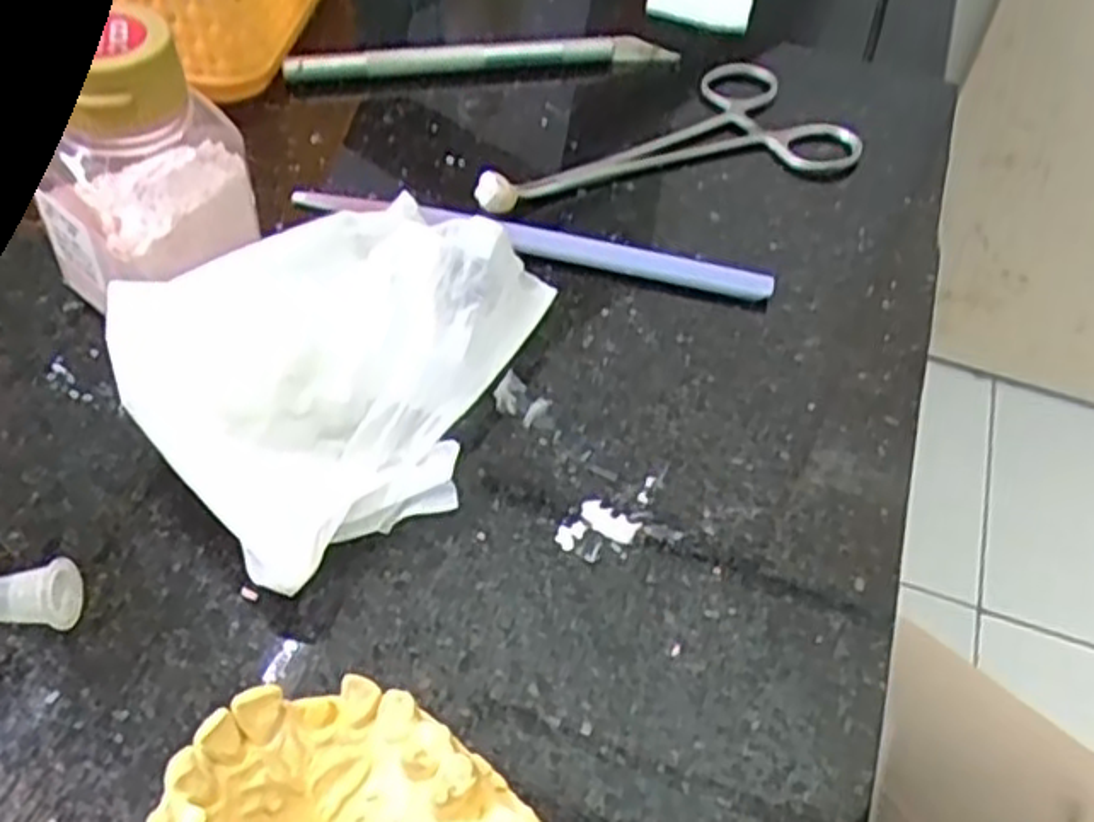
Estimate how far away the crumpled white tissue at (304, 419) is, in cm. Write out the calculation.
Opposite edges: (161, 456), (522, 260)
Real span across the view ~ 9.7 cm
Span in pixels = sqrt((522 - 161)**2 + (456 - 260)**2) = 411 px
Focal length ~ 980 px
Distance = focal length * real span / span in pixels = 980 * 9.7 / 411 = 23.1 cm
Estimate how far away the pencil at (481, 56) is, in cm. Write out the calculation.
Opposite edges: (282, 68), (660, 46)
Real span across the view ~ 13.1 cm
Span in pixels = sqrt((660 - 282)**2 + (68 - 46)**2) = 379 px
Distance = focal length * real span / span in pixels = 980 * 13.1 / 379 = 33.9 cm
